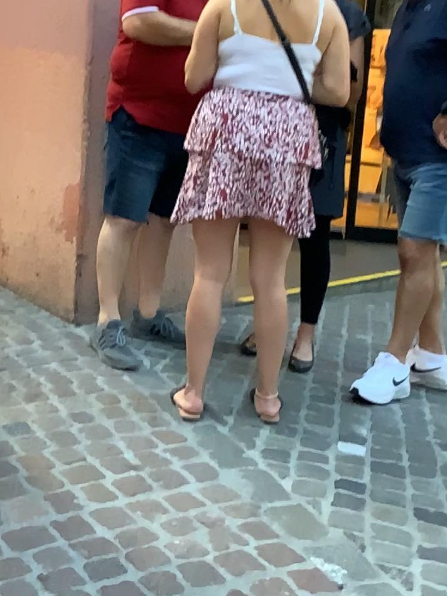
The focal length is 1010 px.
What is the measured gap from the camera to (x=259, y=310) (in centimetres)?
332

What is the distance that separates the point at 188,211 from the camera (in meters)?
3.07

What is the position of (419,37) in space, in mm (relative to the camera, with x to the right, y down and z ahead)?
(688, -916, 3529)

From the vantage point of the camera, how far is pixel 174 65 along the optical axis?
3.48 meters

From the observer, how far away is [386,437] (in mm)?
3165

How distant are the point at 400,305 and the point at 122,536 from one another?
1641mm

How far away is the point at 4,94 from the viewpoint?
413 cm

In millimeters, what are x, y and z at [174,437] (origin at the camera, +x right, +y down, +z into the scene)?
(-145, 407, 2971)

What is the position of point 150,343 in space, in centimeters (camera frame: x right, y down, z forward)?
(-27, 17, 376)

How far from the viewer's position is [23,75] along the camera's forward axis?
401cm

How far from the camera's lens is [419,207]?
11.9ft

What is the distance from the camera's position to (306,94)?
3058mm

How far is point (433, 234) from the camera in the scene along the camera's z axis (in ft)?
12.0
